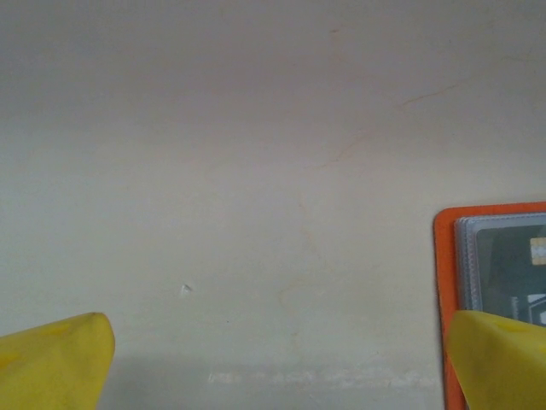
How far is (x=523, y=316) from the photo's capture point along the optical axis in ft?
0.450

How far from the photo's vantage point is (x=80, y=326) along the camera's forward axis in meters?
0.081

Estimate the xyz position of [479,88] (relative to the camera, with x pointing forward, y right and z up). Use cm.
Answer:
(15.0, 9.3, 5.2)

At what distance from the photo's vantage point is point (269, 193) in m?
0.146

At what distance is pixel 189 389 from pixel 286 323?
5.0 centimetres

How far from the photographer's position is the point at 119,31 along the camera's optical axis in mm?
145

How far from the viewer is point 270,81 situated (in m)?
0.147

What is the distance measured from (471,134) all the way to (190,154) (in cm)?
12.5

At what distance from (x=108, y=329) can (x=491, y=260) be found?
146mm

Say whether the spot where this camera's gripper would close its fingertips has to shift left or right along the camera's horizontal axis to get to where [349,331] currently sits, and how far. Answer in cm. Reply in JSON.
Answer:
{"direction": "right", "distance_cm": 3.1}

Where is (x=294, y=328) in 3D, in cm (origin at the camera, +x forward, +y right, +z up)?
(14.4, 0.9, -5.3)

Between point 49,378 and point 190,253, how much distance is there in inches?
2.99

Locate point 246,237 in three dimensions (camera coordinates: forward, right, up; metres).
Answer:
(0.145, -0.011, -0.014)

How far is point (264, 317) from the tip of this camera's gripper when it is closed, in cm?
5.2

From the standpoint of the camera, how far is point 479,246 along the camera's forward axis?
0.460 feet

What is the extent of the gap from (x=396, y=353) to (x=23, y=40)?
211mm

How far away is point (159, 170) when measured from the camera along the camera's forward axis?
0.473 ft

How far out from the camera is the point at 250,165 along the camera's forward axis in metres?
0.146

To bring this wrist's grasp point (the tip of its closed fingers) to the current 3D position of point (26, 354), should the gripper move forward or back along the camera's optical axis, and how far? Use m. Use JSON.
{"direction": "back", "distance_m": 0.024}

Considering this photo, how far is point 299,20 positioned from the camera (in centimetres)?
14.8

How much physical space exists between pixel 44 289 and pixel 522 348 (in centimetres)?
16.5

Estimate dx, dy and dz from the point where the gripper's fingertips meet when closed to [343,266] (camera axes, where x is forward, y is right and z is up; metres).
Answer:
(0.052, 0.029, 0.008)
